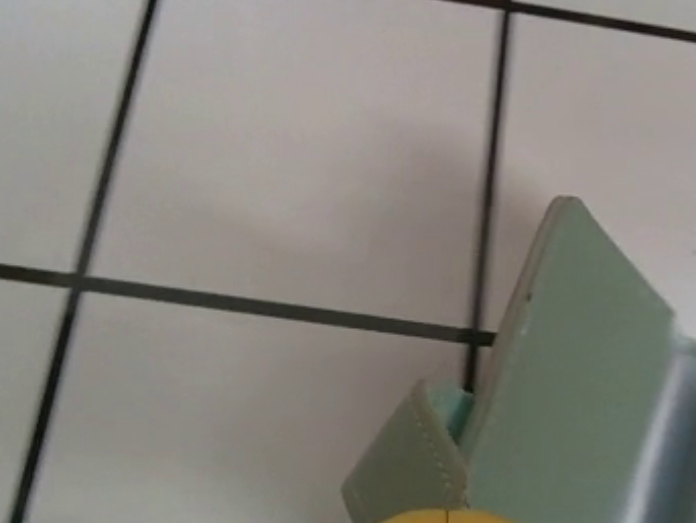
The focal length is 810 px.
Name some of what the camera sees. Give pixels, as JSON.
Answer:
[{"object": "card holder", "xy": [595, 378]}]

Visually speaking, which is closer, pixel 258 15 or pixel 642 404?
pixel 642 404

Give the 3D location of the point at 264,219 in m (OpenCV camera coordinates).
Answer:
(-0.021, -0.011, 0.211)

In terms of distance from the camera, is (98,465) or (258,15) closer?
(98,465)

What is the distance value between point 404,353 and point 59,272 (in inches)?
3.44

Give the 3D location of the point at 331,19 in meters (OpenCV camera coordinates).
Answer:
(-0.004, -0.069, 0.229)

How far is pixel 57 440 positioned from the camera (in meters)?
0.194

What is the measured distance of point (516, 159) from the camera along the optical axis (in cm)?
21.7

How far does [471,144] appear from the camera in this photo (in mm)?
218

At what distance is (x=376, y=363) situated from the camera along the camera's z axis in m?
0.200

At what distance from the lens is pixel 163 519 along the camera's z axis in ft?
0.620

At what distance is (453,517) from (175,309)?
128 millimetres

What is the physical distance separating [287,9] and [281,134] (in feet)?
0.128

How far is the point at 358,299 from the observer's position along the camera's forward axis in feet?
0.672

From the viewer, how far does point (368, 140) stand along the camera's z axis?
0.714 feet

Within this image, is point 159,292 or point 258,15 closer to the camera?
point 159,292

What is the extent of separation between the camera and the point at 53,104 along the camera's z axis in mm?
220

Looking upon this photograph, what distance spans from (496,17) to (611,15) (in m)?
0.035
